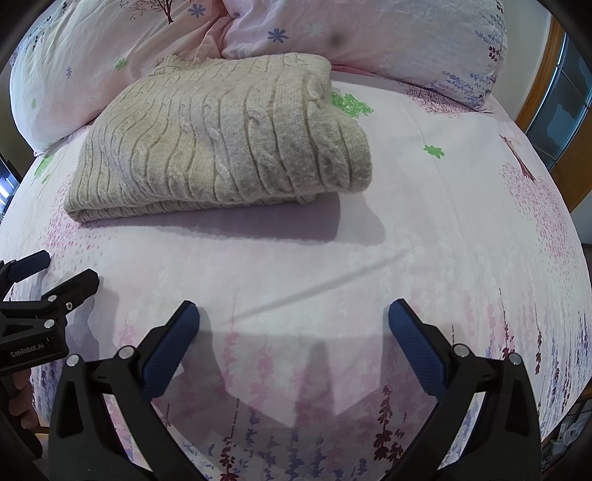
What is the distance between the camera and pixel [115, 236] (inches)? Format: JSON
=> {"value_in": 5.2}
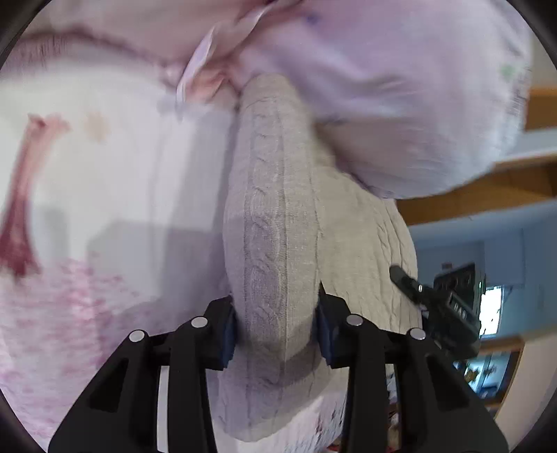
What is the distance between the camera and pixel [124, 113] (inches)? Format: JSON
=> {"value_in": 3.8}
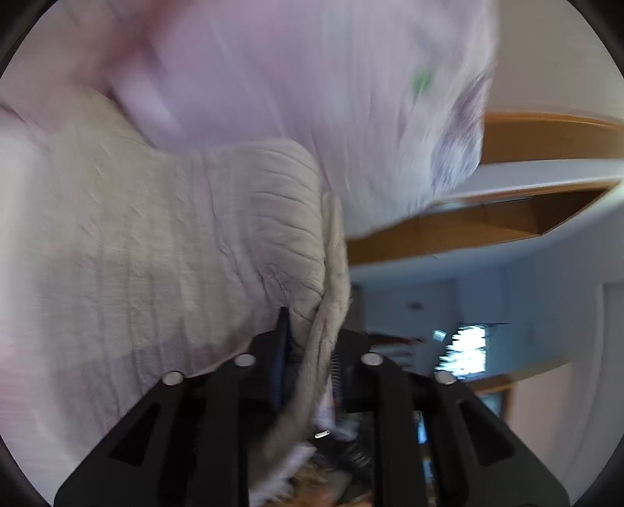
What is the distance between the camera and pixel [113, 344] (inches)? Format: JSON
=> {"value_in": 3.6}
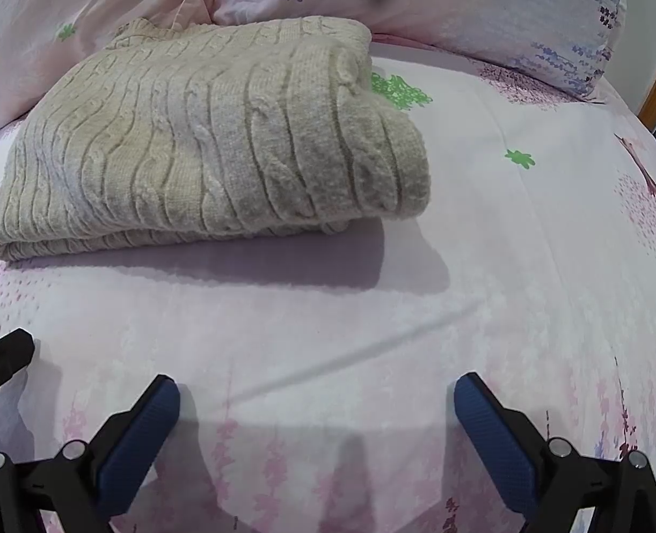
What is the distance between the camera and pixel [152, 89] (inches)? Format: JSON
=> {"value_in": 4.6}
